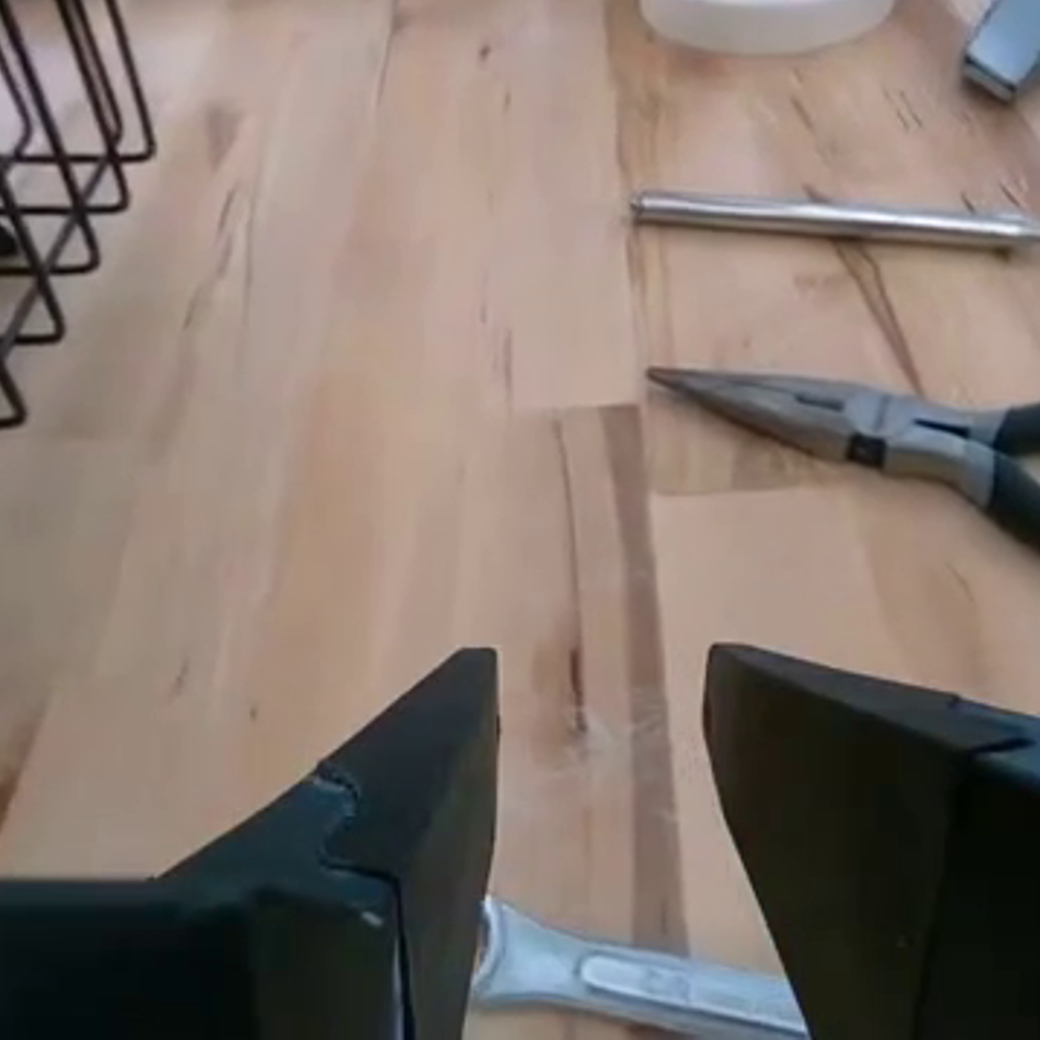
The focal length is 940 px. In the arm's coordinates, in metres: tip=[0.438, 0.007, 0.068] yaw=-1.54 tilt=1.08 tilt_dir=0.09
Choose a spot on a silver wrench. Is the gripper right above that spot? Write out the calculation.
Silver wrench: pixel (628, 977)
Spot straight below the gripper: (635, 898)
Gap right in the image ≈ -0.001 m
Gap up in the image ≈ -0.013 m
Image right, in the arm's axes = (cos(yaw), sin(yaw)) = (cos(-1.54), sin(-1.54)) = (0.031, -1.000)
Image up, in the arm's axes = (-sin(yaw), cos(yaw)) = (1.000, 0.031)
Move = gap right × image right + gap up × image up = -0.001 × (0.031, -1.000) + (-0.013) × (1.000, 0.031) = (-0.013, 0.001) m
New position = tip + move = (0.438, 0.007) + (-0.013, 0.001) = (0.425, 0.008) m
Distance to move = √((-0.013)² + 0.001²) = 0.013 m
Lined up (within 0.02 m)? 0.013 < 0.02, so yes
